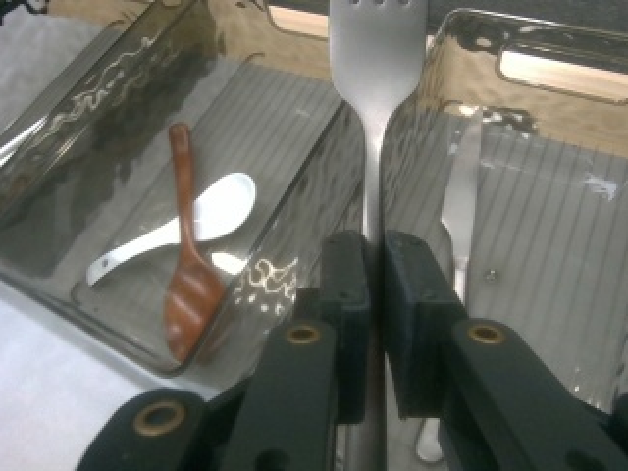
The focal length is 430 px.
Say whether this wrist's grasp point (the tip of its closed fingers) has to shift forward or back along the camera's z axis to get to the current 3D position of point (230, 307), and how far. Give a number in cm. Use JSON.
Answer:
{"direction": "forward", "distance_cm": 9.1}

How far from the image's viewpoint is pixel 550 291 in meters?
0.243

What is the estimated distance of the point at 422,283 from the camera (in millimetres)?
78

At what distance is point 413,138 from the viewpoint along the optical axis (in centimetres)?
28.1

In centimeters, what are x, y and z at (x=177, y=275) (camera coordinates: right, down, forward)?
(-8.6, 2.5, 27.3)

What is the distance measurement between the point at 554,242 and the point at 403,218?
3.68 inches

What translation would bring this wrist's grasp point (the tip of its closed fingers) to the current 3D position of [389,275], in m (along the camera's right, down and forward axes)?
(0.002, 0.002, -0.025)

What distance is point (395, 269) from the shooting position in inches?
3.30

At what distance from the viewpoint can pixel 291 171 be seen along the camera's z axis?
31.7 centimetres

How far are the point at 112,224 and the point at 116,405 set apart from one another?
130 millimetres

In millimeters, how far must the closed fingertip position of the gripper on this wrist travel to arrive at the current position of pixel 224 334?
118

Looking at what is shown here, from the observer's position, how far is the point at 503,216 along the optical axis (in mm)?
268

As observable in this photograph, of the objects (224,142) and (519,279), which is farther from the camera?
(224,142)

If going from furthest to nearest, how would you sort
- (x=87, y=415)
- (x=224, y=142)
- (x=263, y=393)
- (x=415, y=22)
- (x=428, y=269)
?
(x=224, y=142), (x=87, y=415), (x=415, y=22), (x=428, y=269), (x=263, y=393)

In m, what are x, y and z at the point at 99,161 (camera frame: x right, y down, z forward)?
(-0.156, -0.053, 0.316)

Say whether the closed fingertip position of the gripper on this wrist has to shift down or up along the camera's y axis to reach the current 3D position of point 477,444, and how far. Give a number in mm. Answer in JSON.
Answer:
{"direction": "down", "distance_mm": 23}

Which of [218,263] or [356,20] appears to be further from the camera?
[218,263]

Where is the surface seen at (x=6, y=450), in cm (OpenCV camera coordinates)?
(-18.7, 13.1, 26.7)

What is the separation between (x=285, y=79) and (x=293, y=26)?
4.1 cm

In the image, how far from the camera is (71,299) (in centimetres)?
30.5

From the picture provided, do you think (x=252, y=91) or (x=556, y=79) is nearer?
(x=556, y=79)

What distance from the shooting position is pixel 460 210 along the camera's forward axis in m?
0.274

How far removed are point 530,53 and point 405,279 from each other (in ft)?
0.816

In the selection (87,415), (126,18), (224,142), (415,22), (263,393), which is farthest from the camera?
(126,18)

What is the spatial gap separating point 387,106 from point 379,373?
0.074m

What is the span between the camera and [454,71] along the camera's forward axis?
0.293 metres

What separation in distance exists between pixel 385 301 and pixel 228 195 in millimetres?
221
